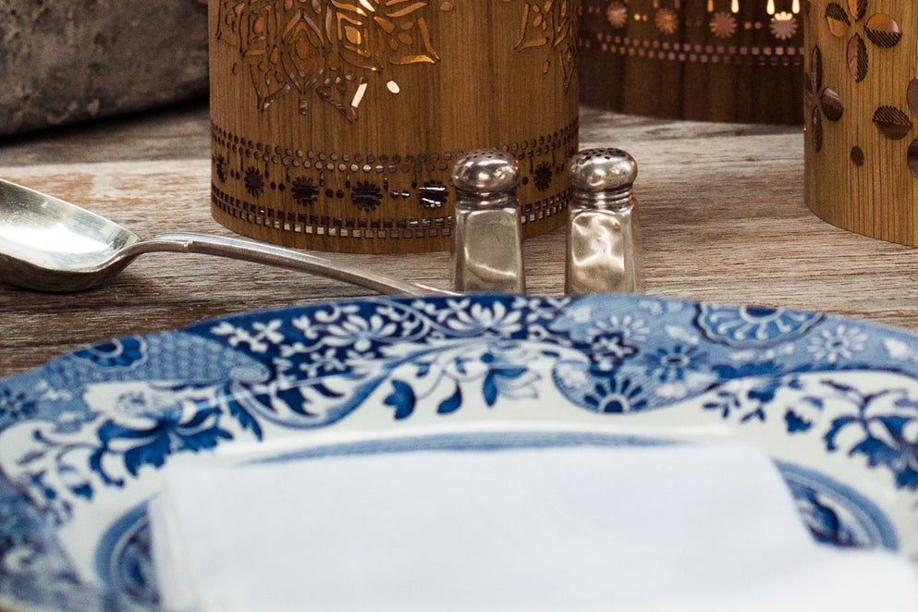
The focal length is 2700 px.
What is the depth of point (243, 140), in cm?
88.0
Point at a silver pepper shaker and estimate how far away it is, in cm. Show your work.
Location: (603, 224)
Edge pixels: (601, 291), (603, 148)
Span in the image = √((603 - 601)² + (291 - 148)²) = 143 px
Real span ≈ 4.3 cm
Distance = focal length · real span / span in the image = 2700 · 4.3 / 143 = 81.2 cm
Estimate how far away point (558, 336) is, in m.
0.734
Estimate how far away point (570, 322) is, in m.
0.739
